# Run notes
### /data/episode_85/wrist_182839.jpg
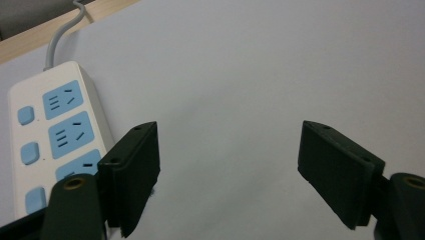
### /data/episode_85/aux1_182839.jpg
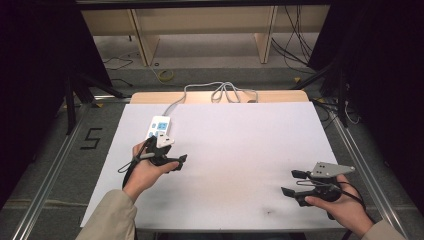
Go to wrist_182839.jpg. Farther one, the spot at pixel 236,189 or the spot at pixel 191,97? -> The spot at pixel 191,97
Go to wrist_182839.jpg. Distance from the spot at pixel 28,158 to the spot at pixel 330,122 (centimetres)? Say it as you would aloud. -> Twenty-five centimetres
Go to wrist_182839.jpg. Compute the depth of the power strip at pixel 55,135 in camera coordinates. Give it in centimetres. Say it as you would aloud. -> Eighteen centimetres
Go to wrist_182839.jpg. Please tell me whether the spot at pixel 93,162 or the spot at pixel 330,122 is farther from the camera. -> The spot at pixel 330,122
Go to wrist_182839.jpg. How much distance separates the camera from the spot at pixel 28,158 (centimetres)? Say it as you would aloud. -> Seventeen centimetres
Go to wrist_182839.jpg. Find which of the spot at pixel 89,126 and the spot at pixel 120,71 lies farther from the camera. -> The spot at pixel 120,71
